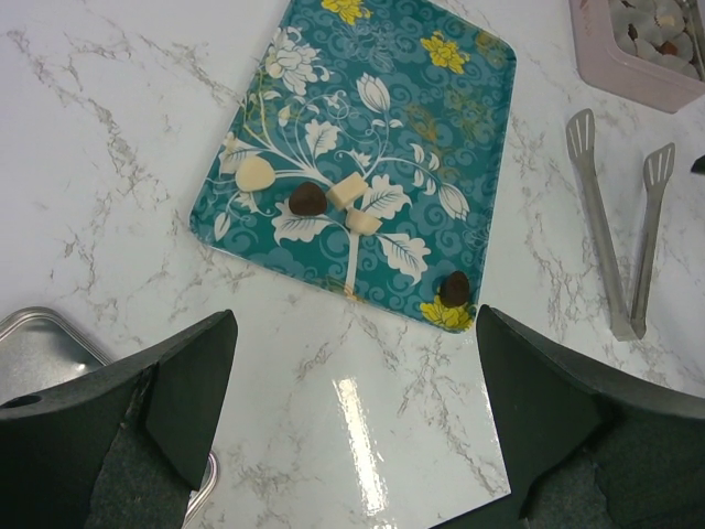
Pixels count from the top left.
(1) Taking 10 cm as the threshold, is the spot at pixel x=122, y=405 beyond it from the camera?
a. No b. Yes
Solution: a
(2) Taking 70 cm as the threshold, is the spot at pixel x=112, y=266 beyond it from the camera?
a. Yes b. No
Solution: b
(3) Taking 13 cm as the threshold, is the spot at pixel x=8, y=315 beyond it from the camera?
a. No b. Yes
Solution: b
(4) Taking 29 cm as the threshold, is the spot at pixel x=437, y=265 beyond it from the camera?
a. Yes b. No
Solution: a
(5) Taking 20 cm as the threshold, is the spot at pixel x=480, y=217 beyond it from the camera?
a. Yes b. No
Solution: a
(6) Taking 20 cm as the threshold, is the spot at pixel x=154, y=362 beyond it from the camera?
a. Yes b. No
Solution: b
